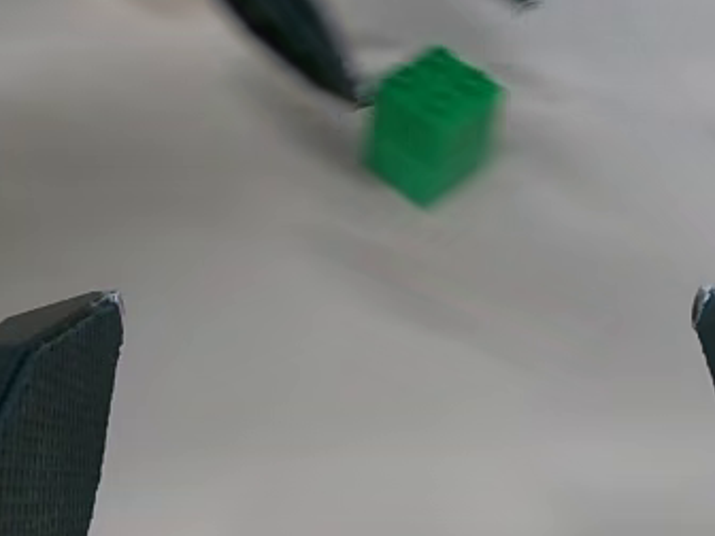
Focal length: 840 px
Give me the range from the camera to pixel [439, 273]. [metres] Pixel [439, 273] sits about 0.260 metres away.
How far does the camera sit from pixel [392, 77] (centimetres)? Roughly 26.2 centimetres.
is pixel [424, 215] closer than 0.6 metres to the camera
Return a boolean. True
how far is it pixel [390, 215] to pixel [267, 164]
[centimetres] About 4.5 centimetres apart.
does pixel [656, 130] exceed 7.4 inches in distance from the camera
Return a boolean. True
